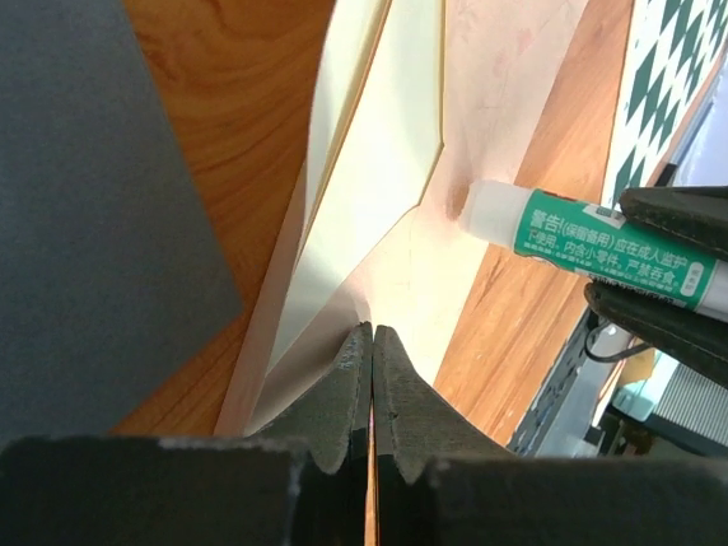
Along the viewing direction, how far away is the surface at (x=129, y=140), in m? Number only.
0.077

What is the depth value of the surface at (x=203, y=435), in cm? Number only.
11.3

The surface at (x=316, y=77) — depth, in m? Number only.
0.102

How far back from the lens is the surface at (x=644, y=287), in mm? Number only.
137

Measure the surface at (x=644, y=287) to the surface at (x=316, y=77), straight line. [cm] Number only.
9.6

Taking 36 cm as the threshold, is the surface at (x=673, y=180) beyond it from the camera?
yes

